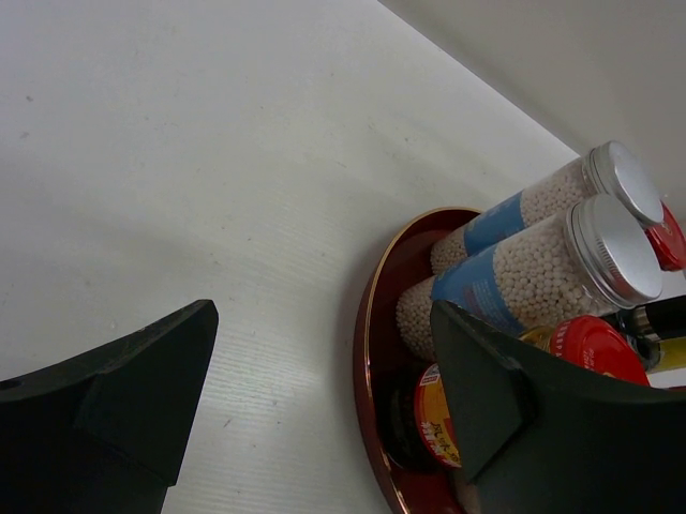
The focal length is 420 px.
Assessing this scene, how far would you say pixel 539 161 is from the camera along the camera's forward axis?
56.0 centimetres

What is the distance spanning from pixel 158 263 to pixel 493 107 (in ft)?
1.59

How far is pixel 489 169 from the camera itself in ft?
1.55

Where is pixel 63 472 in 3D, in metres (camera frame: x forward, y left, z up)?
(0.069, 0.046, -0.035)

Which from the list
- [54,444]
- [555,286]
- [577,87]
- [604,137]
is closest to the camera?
[54,444]

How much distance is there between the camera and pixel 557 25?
20.35 inches

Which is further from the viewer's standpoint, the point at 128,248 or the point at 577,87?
the point at 577,87

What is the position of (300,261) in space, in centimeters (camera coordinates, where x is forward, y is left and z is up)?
(28.1, 2.3, 0.1)

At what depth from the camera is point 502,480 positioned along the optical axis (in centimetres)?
8.6

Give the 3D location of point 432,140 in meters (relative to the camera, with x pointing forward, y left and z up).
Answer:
(0.430, -0.101, 0.126)

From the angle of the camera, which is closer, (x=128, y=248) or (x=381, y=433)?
(x=128, y=248)

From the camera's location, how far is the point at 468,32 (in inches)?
21.45

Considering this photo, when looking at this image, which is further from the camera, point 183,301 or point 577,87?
point 577,87

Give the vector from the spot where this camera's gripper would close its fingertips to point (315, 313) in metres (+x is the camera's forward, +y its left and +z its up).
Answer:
(0.122, 0.008, -0.016)

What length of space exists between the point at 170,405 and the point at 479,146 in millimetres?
460

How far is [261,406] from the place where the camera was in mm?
229

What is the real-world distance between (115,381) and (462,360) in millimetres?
84

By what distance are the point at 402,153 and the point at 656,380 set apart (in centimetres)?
42.0

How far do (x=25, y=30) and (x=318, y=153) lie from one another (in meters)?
0.20

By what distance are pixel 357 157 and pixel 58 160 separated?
0.22 meters

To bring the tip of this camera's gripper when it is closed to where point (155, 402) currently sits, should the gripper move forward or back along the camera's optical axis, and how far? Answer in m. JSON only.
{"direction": "back", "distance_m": 0.047}

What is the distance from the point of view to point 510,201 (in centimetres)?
29.3

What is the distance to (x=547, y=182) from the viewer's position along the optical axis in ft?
0.89

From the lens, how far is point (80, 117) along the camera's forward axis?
0.24 m

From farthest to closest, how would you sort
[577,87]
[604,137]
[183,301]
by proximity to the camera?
1. [604,137]
2. [577,87]
3. [183,301]

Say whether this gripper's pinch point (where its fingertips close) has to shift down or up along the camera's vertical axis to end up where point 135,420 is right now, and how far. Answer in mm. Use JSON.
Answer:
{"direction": "down", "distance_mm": 18}

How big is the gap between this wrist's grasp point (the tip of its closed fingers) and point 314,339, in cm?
11.9
